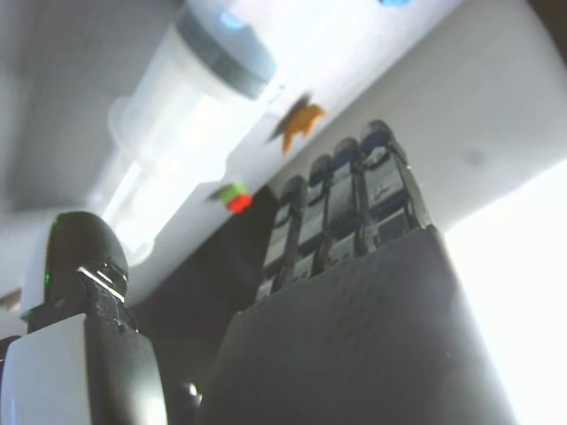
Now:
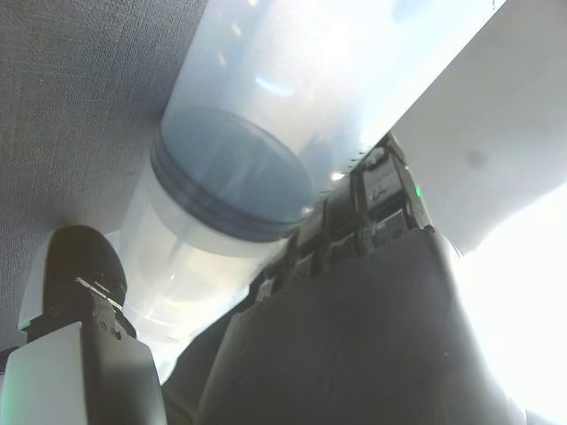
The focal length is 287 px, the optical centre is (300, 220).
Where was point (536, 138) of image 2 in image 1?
[497, 147]
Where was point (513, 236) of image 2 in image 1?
[468, 234]
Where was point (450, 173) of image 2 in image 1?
[421, 169]
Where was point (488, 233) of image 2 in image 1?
[447, 228]
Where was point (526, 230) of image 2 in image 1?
[480, 230]
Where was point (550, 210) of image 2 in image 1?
[502, 213]
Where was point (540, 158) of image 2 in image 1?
[499, 165]
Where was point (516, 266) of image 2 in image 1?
[468, 263]
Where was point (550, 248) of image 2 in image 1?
[499, 249]
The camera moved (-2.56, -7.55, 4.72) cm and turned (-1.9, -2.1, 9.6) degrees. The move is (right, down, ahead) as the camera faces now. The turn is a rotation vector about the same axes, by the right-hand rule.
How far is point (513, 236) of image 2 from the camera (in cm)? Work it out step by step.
Match in image 1: (468, 234)
Lens distortion: small
With the camera's turn undone = (468, 234) rotated by (1.9, 2.1, -9.6) degrees = (482, 195)
Parallax in y = 195 - 236 = -41 px
Pixels from centre = 195 - 220 = -25 px
Depth = (focal length * move down - pixels from centre * move ahead) / parallax = (287 * (-7.55) - (-25) * 4.72) / (-41) = (-2166.85 - (-118)) / (-41) = -2048.85 / (-41) = 50.0 cm
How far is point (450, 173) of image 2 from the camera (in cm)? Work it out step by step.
Match in image 1: (421, 169)
Lens distortion: small
With the camera's turn undone = (421, 169) rotated by (1.9, 2.1, -9.6) degrees = (423, 137)
Parallax in y = 137 - 173 = -36 px
Pixels from centre = 137 - 220 = -83 px
Depth = (focal length * move down - pixels from centre * move ahead) / parallax = (287 * (-7.55) - (-83) * 4.72) / (-36) = (-2166.85 - (-391.76)) / (-36) = -1775.09 / (-36) = 49.3 cm
